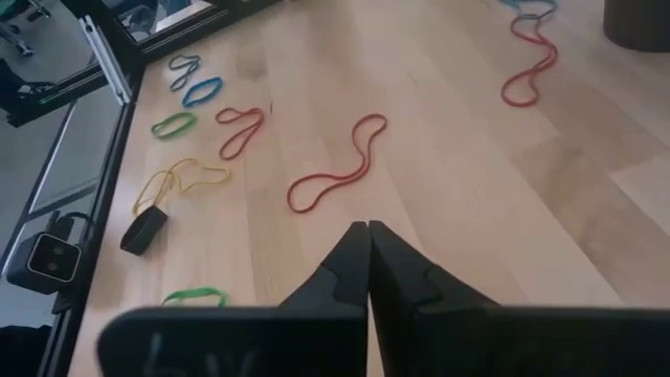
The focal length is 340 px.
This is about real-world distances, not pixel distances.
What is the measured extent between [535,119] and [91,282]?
461 millimetres

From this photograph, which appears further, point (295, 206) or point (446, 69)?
point (446, 69)

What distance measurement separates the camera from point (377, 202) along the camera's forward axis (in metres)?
0.295

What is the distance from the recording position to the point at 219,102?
1.561 ft

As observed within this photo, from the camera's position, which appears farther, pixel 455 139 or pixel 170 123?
pixel 170 123

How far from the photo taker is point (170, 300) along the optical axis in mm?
307

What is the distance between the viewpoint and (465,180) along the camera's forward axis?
0.279 m

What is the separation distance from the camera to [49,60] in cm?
295.6

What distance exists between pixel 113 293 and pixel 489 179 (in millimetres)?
366

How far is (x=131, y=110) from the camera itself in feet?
1.808

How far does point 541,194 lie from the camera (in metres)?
0.251

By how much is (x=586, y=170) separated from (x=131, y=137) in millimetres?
548

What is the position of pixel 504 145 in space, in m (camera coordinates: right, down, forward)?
(0.145, -0.035, 0.286)

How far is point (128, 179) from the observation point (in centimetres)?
43.9

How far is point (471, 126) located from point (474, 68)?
8.2cm

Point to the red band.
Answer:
[347, 178]

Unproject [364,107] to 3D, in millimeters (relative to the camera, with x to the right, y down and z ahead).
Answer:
(35, -86, 370)

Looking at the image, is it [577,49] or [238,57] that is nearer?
[577,49]
